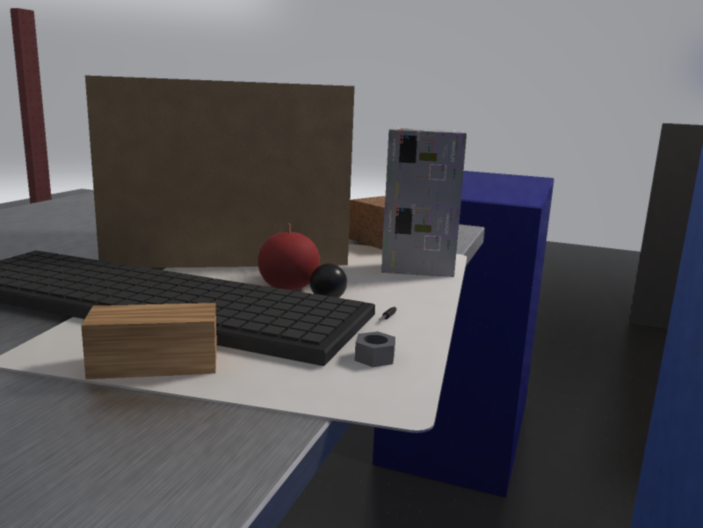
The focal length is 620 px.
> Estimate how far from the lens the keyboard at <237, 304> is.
59.3 centimeters
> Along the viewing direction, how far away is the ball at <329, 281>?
64.0 centimeters
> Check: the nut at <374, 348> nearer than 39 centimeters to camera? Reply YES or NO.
NO
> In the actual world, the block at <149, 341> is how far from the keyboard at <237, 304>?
13.1 centimeters
